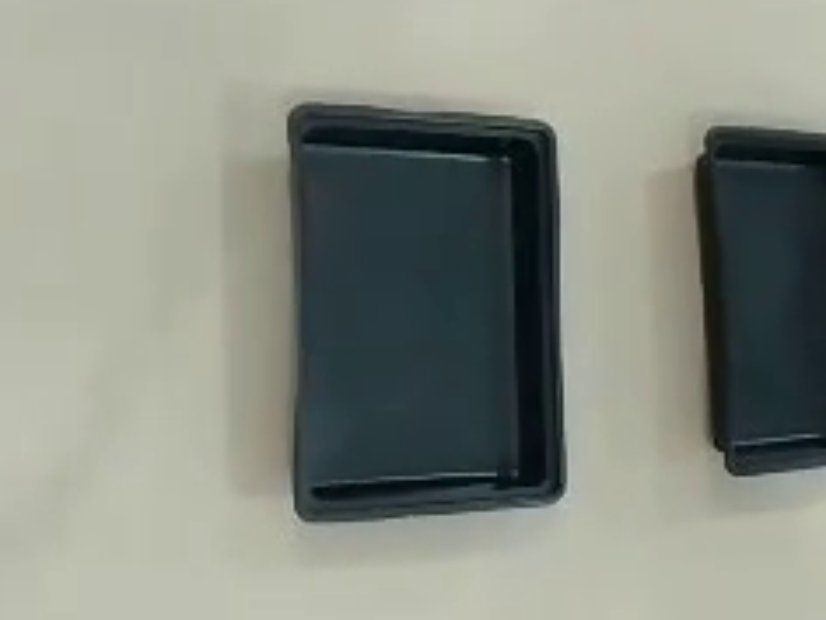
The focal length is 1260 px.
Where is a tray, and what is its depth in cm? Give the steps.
Position in the image: (428, 404)
Endpoints: (300, 313), (559, 310)
Apparent size = sqrt((559 - 300)^2 + (313 - 310)^2) = 259 px
Real size ≈ 12.7 cm
Distance = focal length * real size / apparent size = 1260 * 12.7 / 259 = 61.8 cm
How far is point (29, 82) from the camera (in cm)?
52.5
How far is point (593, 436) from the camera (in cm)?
66.4
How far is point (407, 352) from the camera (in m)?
0.614
